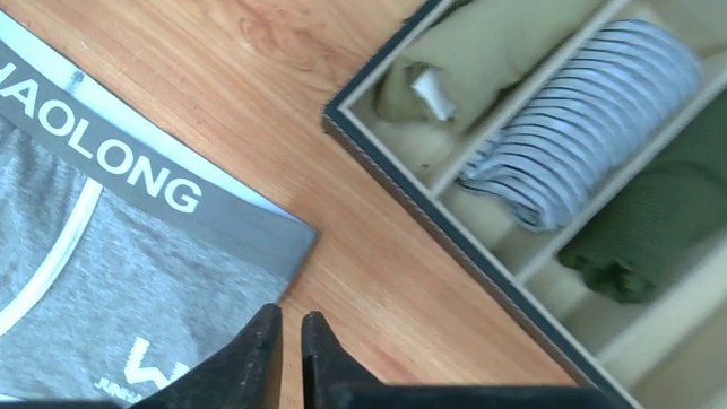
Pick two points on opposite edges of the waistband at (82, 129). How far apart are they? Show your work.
Actual span ≈ 4.3 cm
Edge pixels: (63, 157), (108, 93)
Span in pixels = √((108 - 63)² + (157 - 93)²) = 78 px
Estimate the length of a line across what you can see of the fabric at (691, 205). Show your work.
Actual span ≈ 4.4 cm
Edge pixels: (650, 163), (715, 229)
Span in pixels = √((715 - 650)² + (229 - 163)²) = 93 px
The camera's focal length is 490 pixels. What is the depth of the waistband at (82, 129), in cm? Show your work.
Depth = focal length × actual span / span in pixels = 490 × 4.3 / 78 = 27.0 cm
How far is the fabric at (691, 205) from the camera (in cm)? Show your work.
Depth = focal length × actual span / span in pixels = 490 × 4.4 / 93 = 23.2 cm
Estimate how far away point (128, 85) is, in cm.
26.6
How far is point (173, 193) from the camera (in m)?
0.268
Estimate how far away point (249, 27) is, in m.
0.263
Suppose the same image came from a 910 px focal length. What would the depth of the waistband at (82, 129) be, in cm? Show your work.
Depth = focal length × actual span / span in pixels = 910 × 4.3 / 78 = 50.2 cm
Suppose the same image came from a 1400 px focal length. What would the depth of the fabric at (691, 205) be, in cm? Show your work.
Depth = focal length × actual span / span in pixels = 1400 × 4.4 / 93 = 66.2 cm
